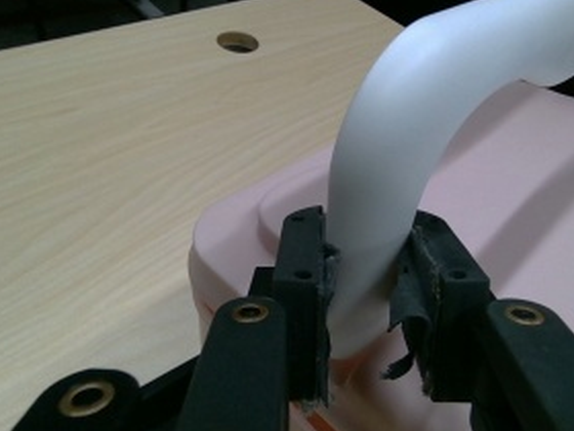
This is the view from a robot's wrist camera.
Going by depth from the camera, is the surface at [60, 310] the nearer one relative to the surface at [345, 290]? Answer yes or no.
No.
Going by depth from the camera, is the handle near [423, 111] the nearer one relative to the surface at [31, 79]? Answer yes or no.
Yes.
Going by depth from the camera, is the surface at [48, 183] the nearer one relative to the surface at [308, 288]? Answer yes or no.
No.
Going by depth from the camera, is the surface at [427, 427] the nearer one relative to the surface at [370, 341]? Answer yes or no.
Yes.
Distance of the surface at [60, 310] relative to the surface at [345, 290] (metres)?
0.245
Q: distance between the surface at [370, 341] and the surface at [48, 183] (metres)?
0.318
